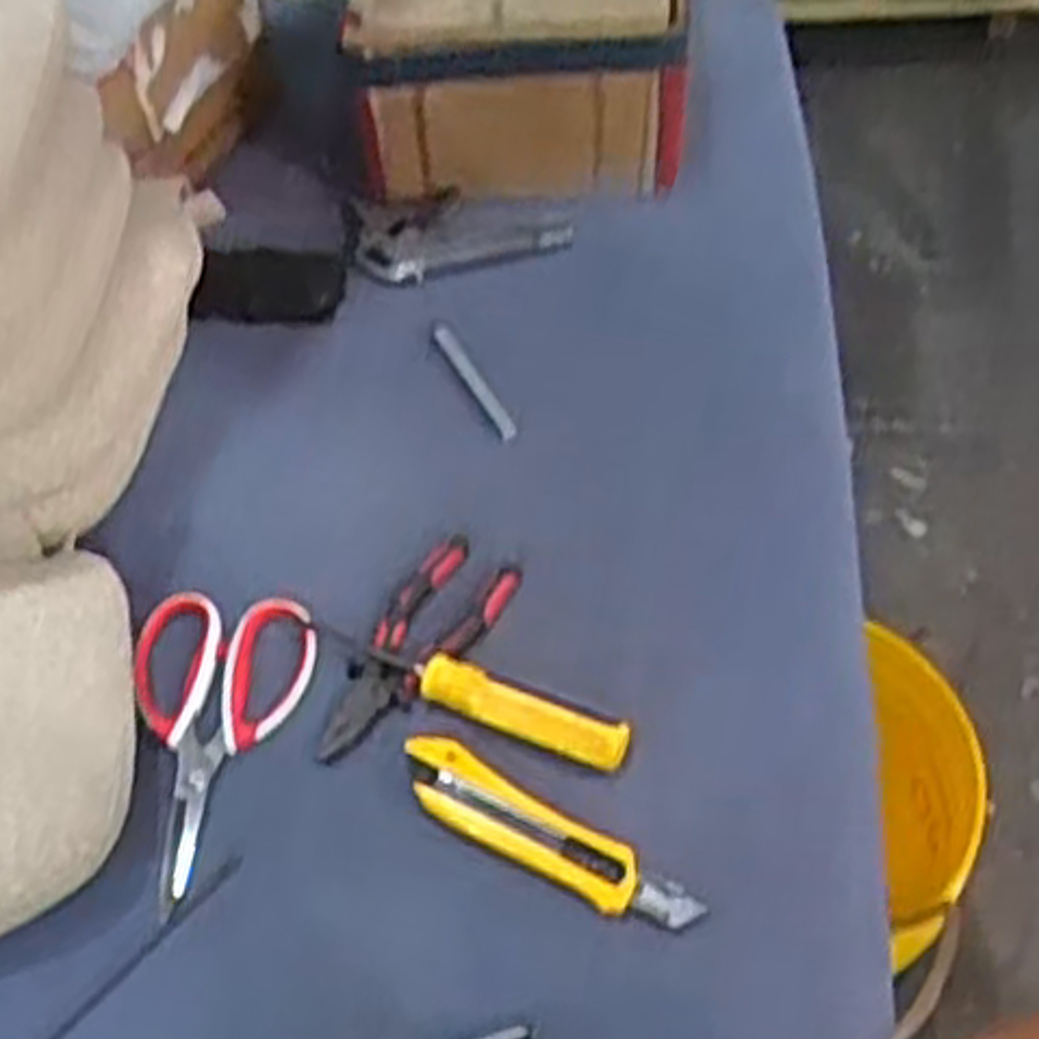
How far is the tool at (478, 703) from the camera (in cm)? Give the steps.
Edges: (356, 655), (630, 748)
Physical span across the view ≈ 15.3 cm
Span in the image = √((630 - 356)² + (748 - 655)²) = 289 px
Focal length ≈ 1470 px
Distance from the camera = focal length · physical span / span in the image = 1470 · 15.3 / 289 = 77.8 cm
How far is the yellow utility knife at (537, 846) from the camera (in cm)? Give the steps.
Edges: (403, 745), (695, 924)
Physical span across the view ≈ 17.3 cm
Span in the image = √((695 - 403)² + (924 - 745)²) = 342 px
Distance from the camera = focal length · physical span / span in the image = 1470 · 17.3 / 342 = 74.4 cm
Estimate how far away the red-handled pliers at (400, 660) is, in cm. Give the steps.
Edges: (509, 562), (323, 763)
Physical span across the view ≈ 15.1 cm
Span in the image = √((509 - 323)² + (763 - 562)²) = 274 px
Distance from the camera = focal length · physical span / span in the image = 1470 · 15.1 / 274 = 81.0 cm
